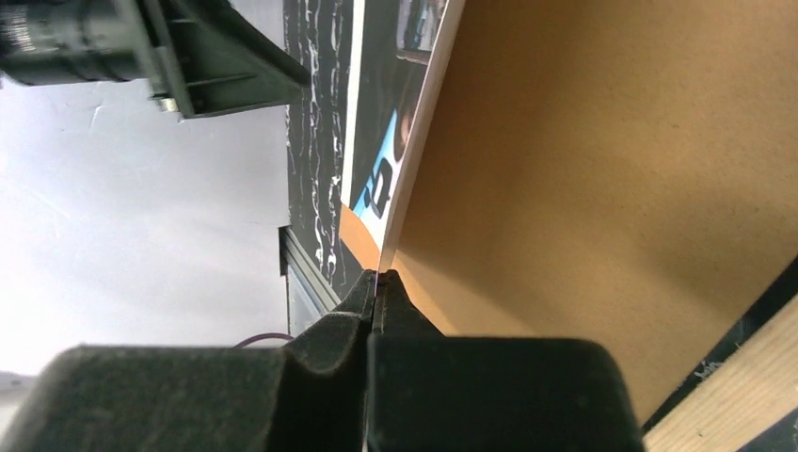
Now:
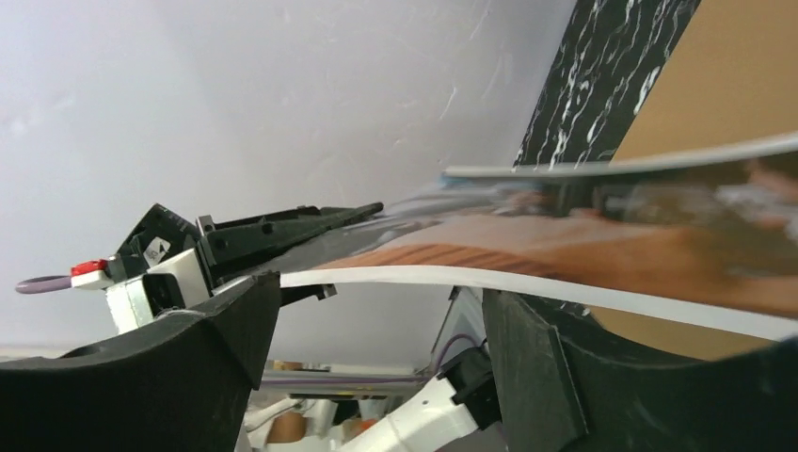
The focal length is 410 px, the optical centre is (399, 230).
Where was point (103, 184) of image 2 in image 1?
out of view
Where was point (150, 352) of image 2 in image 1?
on the gripper
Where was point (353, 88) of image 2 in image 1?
out of view
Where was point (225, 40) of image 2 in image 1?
out of view
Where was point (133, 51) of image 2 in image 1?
out of view
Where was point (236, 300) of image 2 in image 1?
on the gripper
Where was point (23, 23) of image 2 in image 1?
out of view
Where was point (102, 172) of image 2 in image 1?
out of view
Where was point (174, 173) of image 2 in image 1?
out of view
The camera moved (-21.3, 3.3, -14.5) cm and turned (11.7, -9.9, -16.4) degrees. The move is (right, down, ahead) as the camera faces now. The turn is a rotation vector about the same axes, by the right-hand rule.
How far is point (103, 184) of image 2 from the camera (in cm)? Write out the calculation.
In image 1: out of view, so can't triangulate
Estimated depth ≈ 58.5 cm
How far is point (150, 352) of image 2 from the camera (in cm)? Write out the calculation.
In image 1: it moves with the camera, so can't triangulate
Estimated depth ≈ 7.3 cm
